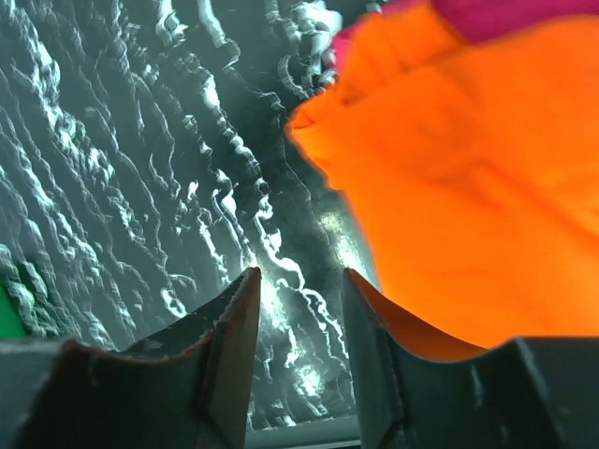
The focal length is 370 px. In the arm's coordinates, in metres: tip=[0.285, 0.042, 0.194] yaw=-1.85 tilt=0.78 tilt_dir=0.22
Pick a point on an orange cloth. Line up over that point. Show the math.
Orange cloth: pixel (459, 147)
Spot straight below the gripper: (393, 210)
Gap right in the image ≈ 0.053 m
Gap up in the image ≈ 0.051 m
Image right, in the arm's axes = (cos(yaw), sin(yaw)) = (cos(-1.85), sin(-1.85)) = (-0.276, -0.961)
Image up, in the arm's axes = (-sin(yaw), cos(yaw)) = (0.961, -0.276)
Move = gap right · image right + gap up · image up = 0.053 · (-0.276, -0.961) + 0.051 · (0.961, -0.276) = (0.034, -0.065) m
Goal = tip + move = (0.285, 0.042) + (0.034, -0.065) = (0.319, -0.023) m
Length of the move = √(0.034² + (-0.065)²) = 0.073 m
Already lined up (within 0.02 m)? 0.073 ≥ 0.02, so no
